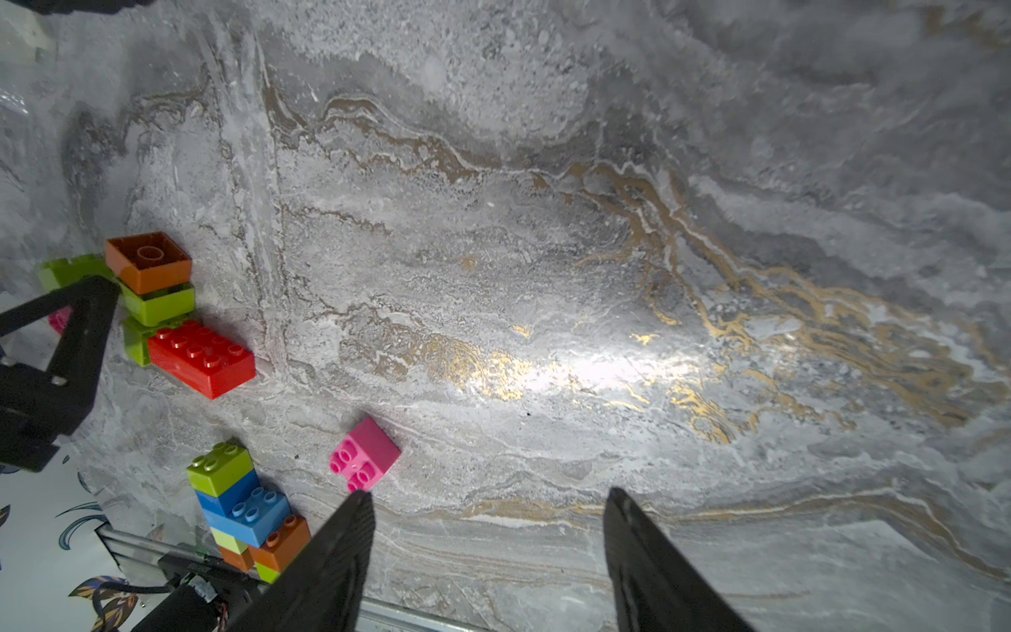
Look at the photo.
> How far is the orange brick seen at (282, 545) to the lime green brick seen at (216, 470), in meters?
Somewhere around 0.076 m.
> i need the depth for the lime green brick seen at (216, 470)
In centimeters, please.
28.0 cm from the camera.
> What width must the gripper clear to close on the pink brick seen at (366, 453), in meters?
Around 0.035 m across.
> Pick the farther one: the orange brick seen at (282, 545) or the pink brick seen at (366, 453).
It's the orange brick.
